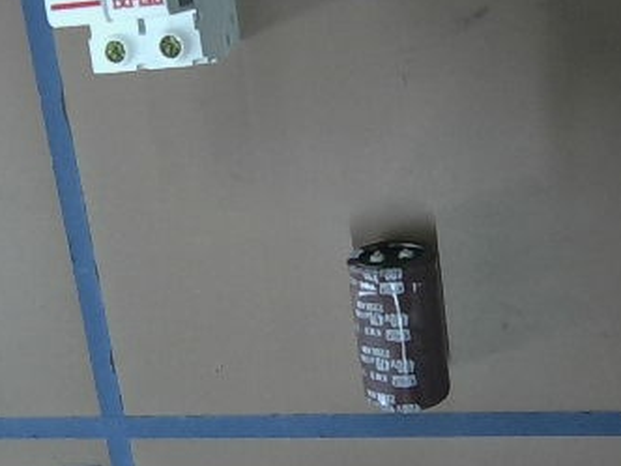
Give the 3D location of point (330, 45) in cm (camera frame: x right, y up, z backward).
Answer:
(0.7, 6.2, -28.3)

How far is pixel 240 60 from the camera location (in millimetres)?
290

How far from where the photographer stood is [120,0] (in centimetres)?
22.5

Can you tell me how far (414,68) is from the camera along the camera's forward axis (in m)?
0.281

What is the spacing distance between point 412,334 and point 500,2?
0.358 feet

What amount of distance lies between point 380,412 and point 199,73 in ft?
0.459

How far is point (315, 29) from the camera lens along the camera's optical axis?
0.927 feet

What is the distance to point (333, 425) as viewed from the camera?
1.082 ft

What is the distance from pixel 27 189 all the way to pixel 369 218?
128 mm

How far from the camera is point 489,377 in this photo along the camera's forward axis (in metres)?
0.313

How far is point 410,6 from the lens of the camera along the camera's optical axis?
275mm

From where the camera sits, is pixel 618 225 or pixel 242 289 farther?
pixel 242 289

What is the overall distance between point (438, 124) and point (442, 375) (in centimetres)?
8.3

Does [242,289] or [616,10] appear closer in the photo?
[616,10]

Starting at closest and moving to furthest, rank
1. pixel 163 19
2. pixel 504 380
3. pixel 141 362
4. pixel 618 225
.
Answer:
pixel 163 19 → pixel 618 225 → pixel 504 380 → pixel 141 362

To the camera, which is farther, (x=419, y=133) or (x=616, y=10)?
(x=419, y=133)

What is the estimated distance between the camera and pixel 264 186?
0.997 feet

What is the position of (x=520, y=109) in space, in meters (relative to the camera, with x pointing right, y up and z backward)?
(0.068, 0.040, -0.280)

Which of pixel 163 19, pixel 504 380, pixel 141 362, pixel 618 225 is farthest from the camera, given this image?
pixel 141 362

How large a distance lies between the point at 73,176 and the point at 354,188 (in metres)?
0.103

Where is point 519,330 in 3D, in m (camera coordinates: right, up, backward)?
(0.072, -0.034, -0.305)

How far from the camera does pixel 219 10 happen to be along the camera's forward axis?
0.267 metres
